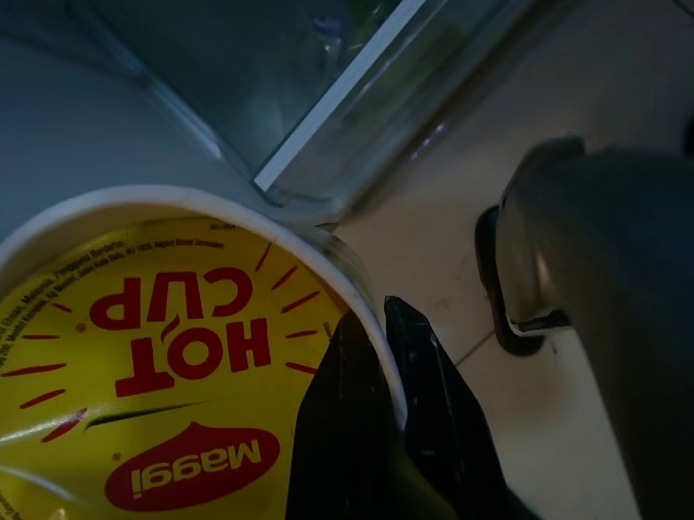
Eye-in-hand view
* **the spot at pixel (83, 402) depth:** 4.1 inches
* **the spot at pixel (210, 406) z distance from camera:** 4.4 inches
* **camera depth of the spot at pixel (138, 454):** 4.2 inches
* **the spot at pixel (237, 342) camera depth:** 4.4 inches
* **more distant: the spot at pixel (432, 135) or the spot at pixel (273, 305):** the spot at pixel (432, 135)
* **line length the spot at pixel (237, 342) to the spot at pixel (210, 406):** 0.7 inches
